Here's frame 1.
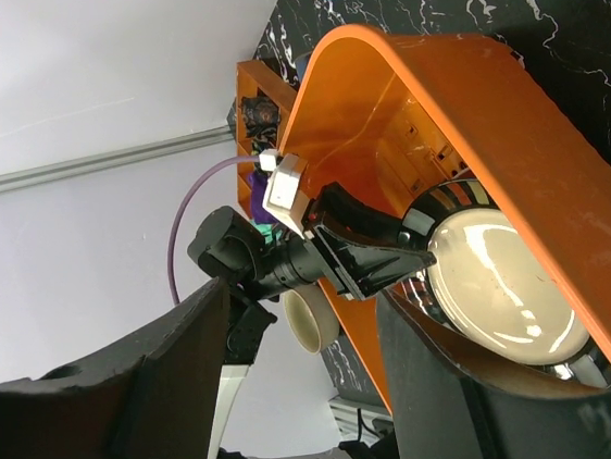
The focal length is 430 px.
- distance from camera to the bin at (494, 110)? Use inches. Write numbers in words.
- twelve inches
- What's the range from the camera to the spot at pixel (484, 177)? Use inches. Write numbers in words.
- ten inches
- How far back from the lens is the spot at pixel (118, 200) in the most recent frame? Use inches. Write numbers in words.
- thirty-nine inches
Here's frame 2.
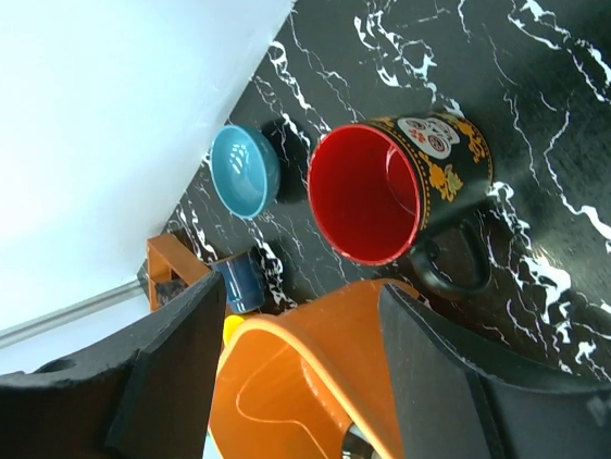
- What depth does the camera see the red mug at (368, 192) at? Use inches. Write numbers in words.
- fifteen inches
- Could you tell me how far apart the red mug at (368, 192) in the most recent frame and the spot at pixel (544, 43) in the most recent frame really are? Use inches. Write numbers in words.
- seven inches
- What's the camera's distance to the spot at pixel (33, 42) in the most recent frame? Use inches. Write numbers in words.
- thirteen inches
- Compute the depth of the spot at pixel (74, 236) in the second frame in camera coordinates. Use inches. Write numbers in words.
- twenty-six inches
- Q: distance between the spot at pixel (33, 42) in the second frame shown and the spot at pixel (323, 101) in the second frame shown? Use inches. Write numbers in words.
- ten inches
